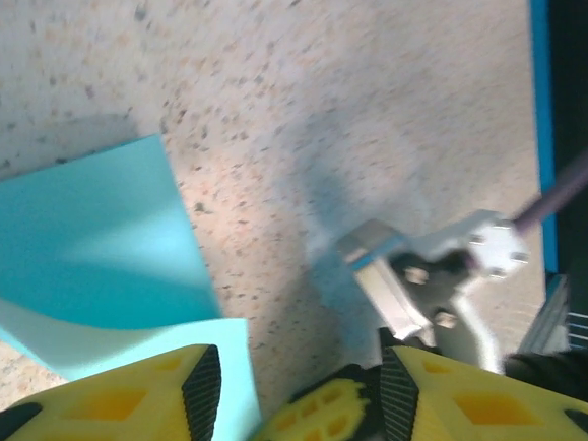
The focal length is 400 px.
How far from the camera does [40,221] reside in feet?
0.376

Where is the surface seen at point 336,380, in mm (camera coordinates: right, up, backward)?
(20, -74, -182)

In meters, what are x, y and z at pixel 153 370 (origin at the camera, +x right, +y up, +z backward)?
(-0.027, -0.029, -0.076)

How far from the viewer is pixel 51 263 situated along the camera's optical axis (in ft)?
0.385

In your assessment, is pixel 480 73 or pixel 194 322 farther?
pixel 480 73

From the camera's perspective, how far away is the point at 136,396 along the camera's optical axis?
7.1 cm

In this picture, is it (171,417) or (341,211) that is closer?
(171,417)

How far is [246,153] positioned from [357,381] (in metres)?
0.110

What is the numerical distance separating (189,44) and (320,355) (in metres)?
0.155

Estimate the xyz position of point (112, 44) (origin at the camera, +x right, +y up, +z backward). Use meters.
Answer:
(-0.058, 0.056, -0.125)

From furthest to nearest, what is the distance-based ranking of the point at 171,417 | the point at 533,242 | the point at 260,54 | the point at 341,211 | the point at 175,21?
the point at 533,242 > the point at 341,211 > the point at 260,54 > the point at 175,21 > the point at 171,417

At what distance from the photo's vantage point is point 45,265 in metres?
0.116

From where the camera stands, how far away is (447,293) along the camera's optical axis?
136 mm

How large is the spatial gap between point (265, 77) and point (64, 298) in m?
0.112

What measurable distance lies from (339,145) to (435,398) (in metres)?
0.152

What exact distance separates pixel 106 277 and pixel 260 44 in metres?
0.109

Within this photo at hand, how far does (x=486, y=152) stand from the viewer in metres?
0.330

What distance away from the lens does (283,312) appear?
0.603 ft

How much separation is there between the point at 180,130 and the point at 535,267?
44.2cm

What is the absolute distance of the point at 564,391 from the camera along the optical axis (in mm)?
153

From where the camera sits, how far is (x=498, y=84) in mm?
337

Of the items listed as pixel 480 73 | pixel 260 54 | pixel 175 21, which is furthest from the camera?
pixel 480 73

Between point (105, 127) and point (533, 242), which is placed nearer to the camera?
point (105, 127)
